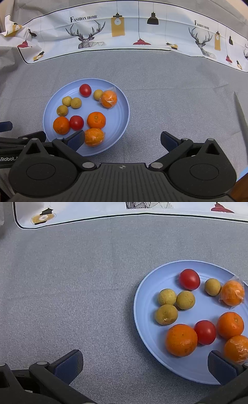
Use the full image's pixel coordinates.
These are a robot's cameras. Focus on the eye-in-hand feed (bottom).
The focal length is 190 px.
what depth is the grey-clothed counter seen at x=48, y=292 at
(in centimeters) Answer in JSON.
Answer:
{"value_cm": 28.6}
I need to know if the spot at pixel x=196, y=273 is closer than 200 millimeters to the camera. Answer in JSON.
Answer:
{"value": false}
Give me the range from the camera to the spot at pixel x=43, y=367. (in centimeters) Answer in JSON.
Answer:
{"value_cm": 9.4}
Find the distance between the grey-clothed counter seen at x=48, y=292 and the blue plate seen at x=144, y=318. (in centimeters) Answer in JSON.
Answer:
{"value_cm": 15.3}
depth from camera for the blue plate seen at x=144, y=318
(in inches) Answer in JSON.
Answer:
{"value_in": 9.9}
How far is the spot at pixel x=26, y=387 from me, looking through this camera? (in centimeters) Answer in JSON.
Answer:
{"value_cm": 8.6}
